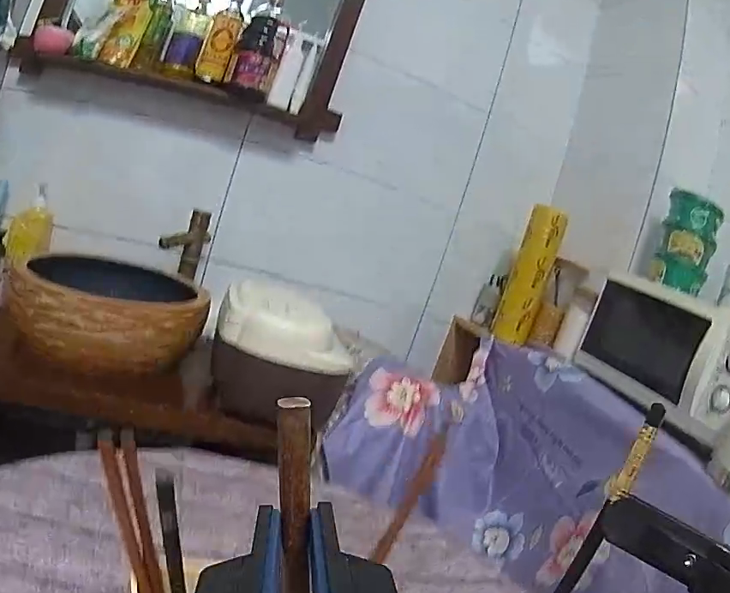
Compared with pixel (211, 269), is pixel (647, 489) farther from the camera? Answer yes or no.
No
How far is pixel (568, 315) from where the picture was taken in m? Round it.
1.2
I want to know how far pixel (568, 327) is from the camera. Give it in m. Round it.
1.2
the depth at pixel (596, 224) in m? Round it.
1.3
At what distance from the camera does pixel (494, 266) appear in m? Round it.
1.5
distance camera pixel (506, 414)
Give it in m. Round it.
1.2
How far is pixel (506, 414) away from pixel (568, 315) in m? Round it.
0.3
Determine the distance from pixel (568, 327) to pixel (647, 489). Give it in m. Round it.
0.5
